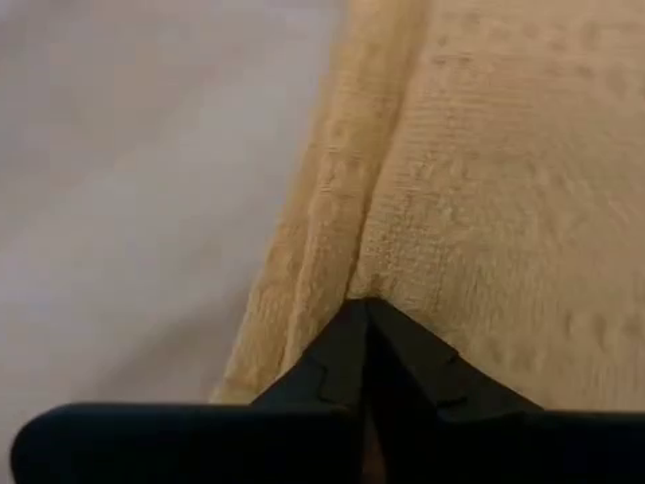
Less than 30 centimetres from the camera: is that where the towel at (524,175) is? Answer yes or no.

yes

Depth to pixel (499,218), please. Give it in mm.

112 millimetres

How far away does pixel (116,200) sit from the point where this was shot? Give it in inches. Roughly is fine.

4 inches

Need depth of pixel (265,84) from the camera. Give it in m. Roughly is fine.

0.12 metres

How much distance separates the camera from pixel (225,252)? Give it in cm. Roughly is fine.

11 centimetres

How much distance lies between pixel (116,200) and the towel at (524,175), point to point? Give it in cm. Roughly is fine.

11 centimetres

